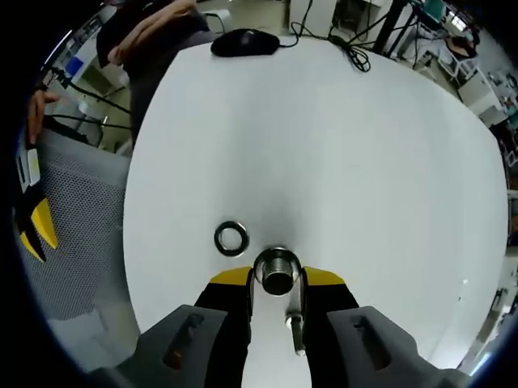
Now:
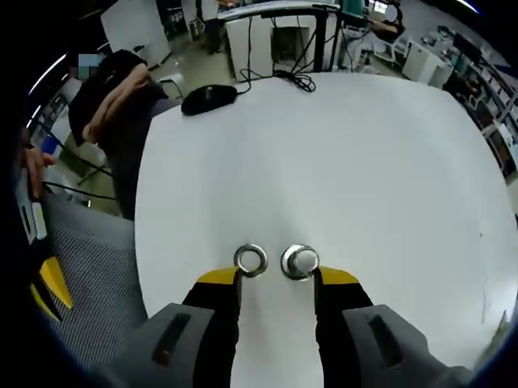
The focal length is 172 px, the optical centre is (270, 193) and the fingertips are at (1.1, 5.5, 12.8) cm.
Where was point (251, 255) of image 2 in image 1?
[233, 234]
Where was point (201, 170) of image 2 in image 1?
[212, 123]
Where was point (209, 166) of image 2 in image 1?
[222, 120]
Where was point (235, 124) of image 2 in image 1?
[267, 78]
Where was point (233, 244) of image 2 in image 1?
[219, 216]
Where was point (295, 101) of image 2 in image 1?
[342, 75]
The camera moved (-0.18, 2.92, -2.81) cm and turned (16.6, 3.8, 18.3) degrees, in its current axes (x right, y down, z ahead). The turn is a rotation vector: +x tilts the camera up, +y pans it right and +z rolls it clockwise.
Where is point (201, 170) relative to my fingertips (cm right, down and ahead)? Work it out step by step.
Same point in image 1: (212, 123)
Lens distortion: too large to triangulate
Estimated depth ≈ 22.2 cm
Right of the camera ≈ -9.6 cm
Down from the camera ≈ -3.2 cm
From the fingertips = (right, down, depth) - fingertips = (-9.6, -3.2, 22.2) - (1.1, 5.5, 12.8) = (-10.7, -8.7, 9.4) cm
Between the fingers? no
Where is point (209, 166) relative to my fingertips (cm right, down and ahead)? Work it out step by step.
Same point in image 1: (222, 120)
Lens distortion: too large to triangulate
Estimated depth ≈ 22.4 cm
Right of the camera ≈ -8.5 cm
Down from the camera ≈ -3.8 cm
From the fingertips = (right, down, depth) - fingertips = (-8.5, -3.8, 22.4) - (1.1, 5.5, 12.8) = (-9.6, -9.3, 9.6) cm
Between the fingers? no
